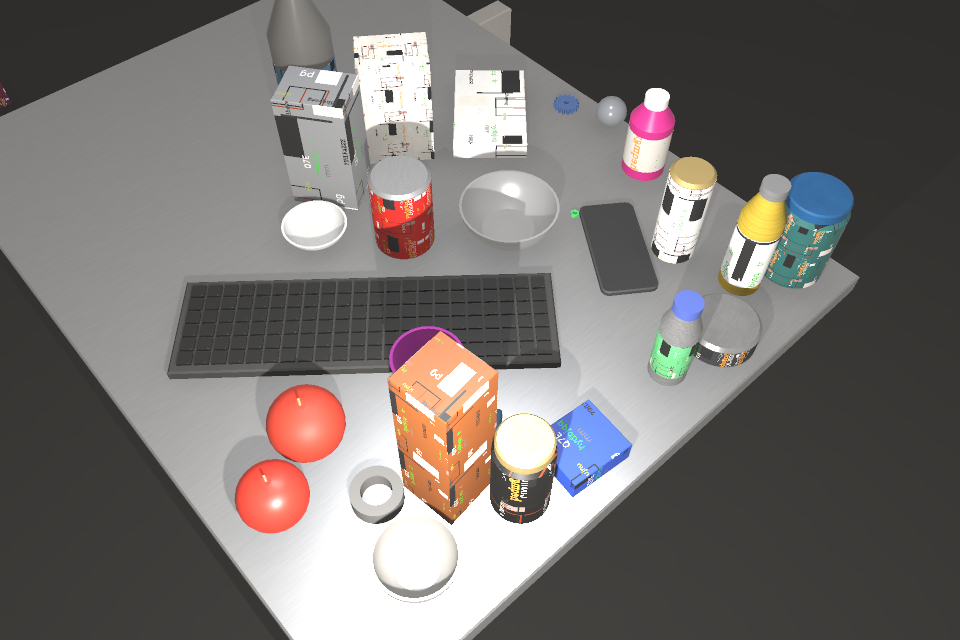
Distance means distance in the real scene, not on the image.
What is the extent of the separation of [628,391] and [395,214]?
1.090 feet

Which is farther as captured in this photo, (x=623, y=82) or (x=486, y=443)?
(x=623, y=82)

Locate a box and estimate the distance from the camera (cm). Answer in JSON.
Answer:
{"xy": [395, 94], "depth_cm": 105.0}

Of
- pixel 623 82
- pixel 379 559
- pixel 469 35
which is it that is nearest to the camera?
pixel 379 559

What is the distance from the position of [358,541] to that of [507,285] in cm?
34.4

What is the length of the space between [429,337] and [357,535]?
0.208m

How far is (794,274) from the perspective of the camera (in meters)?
0.985

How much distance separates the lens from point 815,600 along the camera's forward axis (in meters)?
1.679

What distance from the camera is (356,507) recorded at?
82.0 cm

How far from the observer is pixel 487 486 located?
0.855m

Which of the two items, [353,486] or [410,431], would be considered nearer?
[410,431]

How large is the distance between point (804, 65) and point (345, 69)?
1971 mm

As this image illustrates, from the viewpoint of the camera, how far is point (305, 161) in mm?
1033

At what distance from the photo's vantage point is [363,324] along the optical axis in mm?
955

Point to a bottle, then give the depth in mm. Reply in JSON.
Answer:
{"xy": [648, 137], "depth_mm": 1062}

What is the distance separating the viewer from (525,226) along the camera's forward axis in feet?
3.495

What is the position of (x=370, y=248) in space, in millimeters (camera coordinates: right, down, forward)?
(-137, -89, 1047)

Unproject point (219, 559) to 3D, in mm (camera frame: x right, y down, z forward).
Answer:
(-535, 492, 1723)

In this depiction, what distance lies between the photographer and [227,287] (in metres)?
0.987
